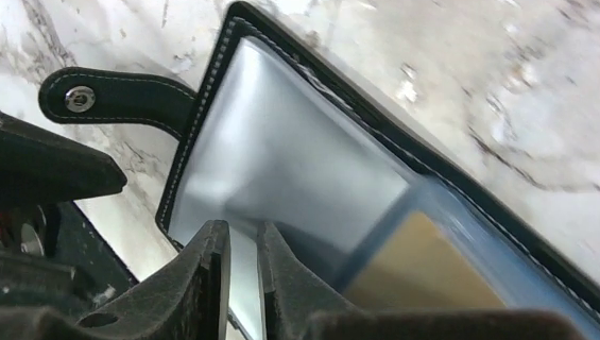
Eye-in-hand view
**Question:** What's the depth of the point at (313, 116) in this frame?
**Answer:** 12.7 cm

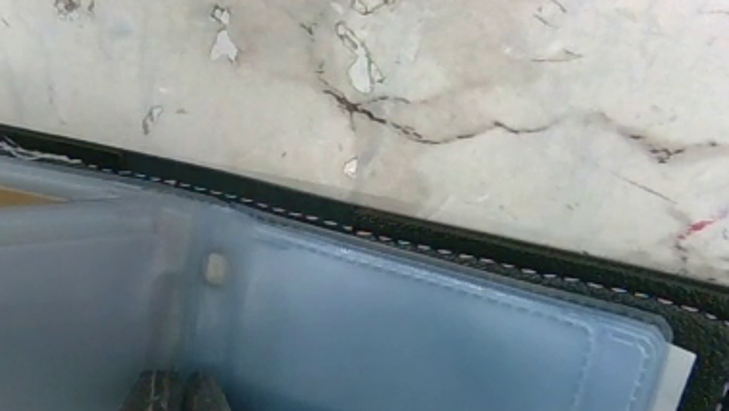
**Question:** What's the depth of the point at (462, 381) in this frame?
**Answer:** 12.7 cm

